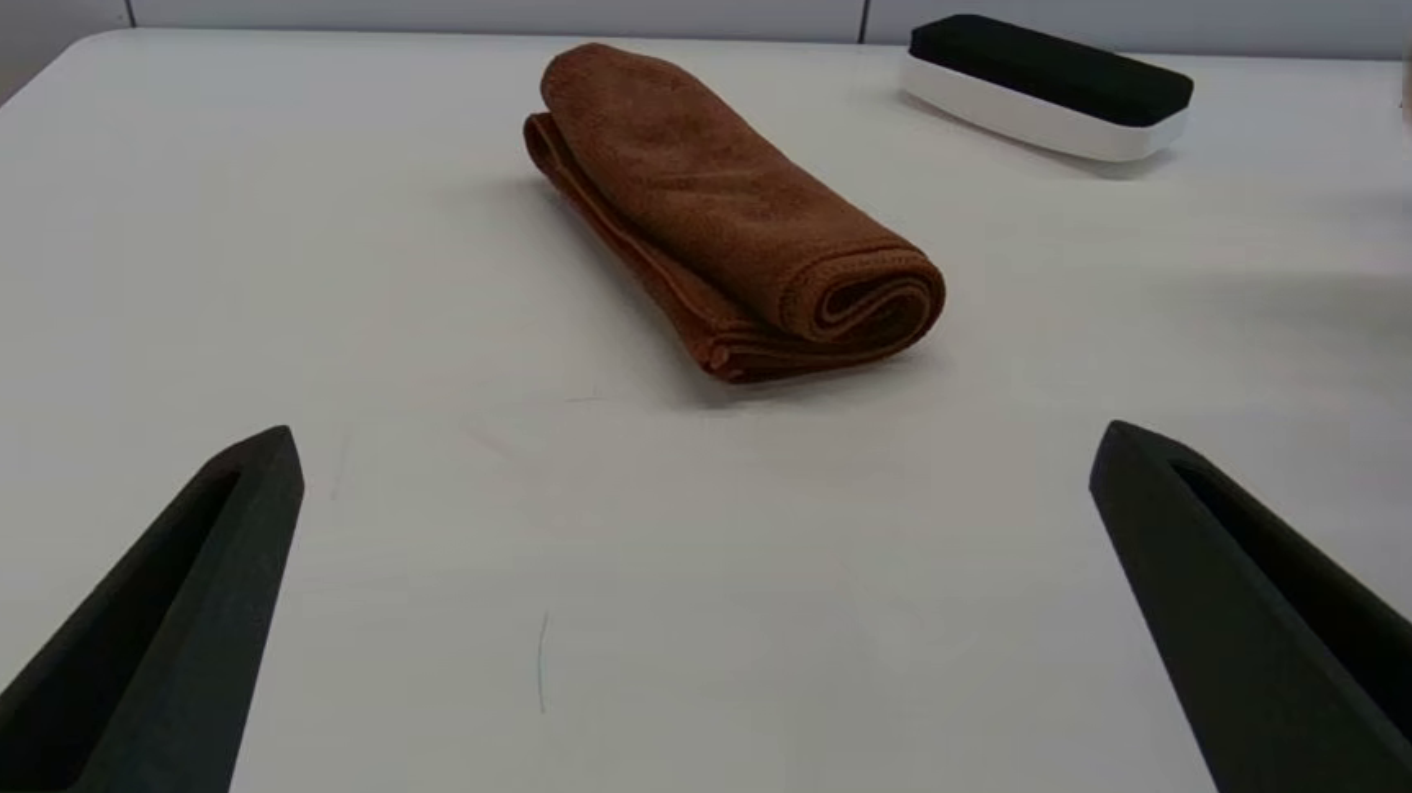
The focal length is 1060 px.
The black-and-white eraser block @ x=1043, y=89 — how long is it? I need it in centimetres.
13.8 centimetres or so.
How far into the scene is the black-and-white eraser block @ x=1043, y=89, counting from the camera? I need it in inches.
Roughly 19.7 inches.
